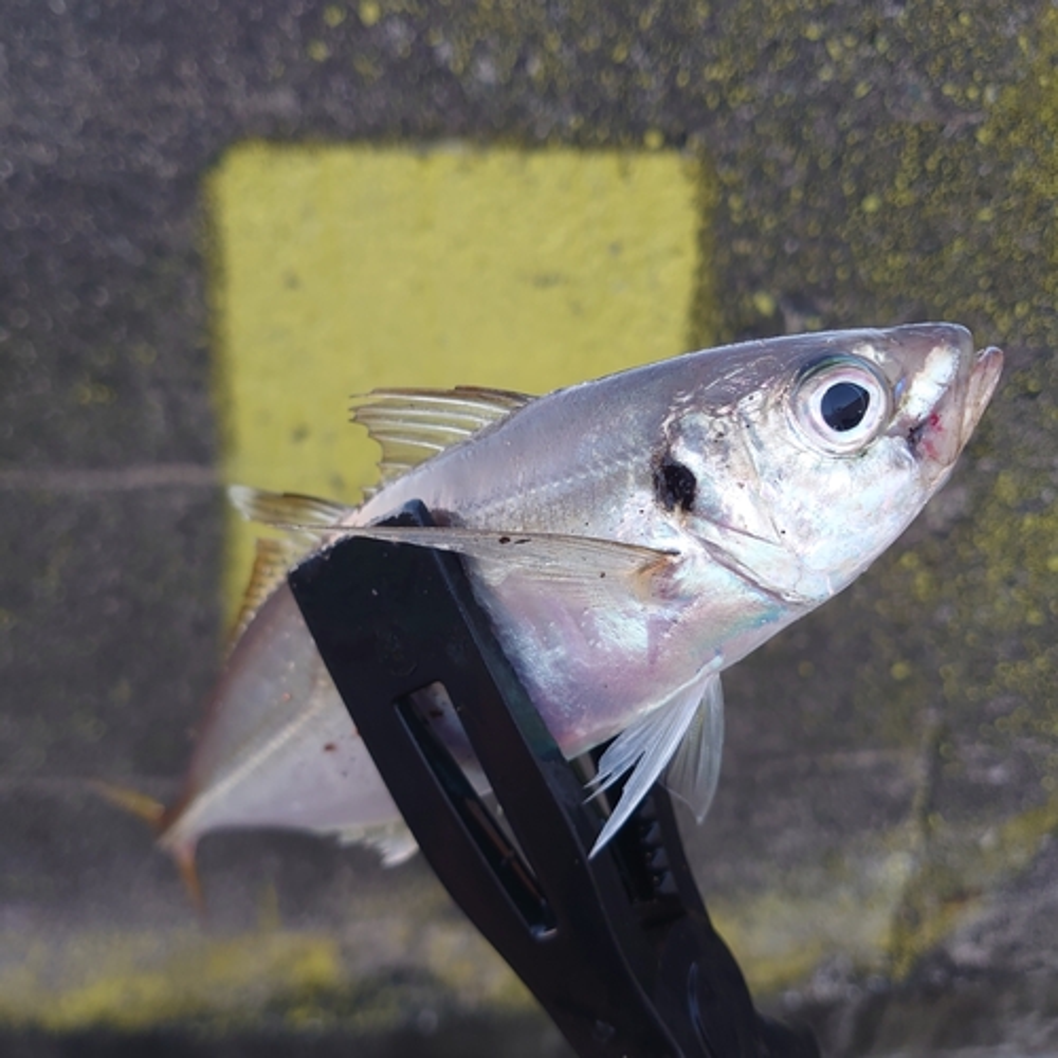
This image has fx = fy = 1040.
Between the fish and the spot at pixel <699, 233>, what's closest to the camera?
fish
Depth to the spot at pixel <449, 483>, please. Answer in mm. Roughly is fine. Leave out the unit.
142
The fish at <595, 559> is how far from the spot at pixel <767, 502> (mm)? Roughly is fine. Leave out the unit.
23
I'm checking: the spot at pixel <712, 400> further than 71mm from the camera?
Yes.
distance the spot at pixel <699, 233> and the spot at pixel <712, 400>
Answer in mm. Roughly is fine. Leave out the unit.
74
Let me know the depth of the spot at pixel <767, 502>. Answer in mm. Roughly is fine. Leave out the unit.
129
